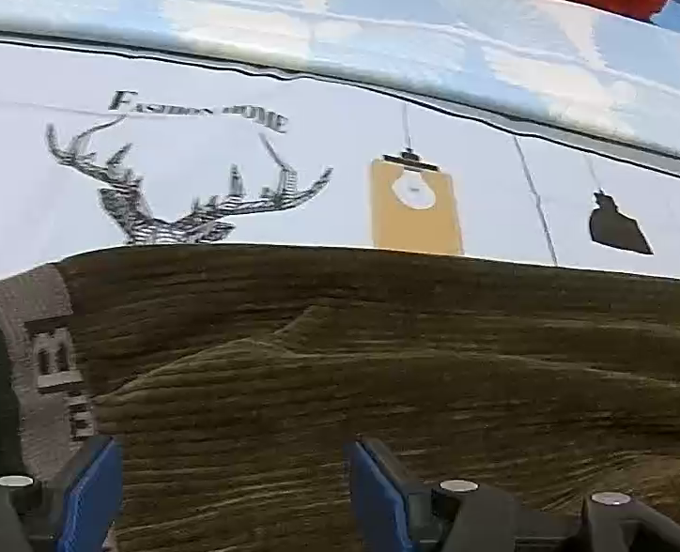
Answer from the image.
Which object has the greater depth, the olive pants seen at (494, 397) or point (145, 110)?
Point (145, 110)
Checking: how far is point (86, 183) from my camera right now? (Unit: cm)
41.3 centimeters
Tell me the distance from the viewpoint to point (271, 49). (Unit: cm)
55.6 centimeters
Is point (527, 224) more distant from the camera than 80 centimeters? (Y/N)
N
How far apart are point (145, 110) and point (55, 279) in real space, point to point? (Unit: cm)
22.9 centimeters
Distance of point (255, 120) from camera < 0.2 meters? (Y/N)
N
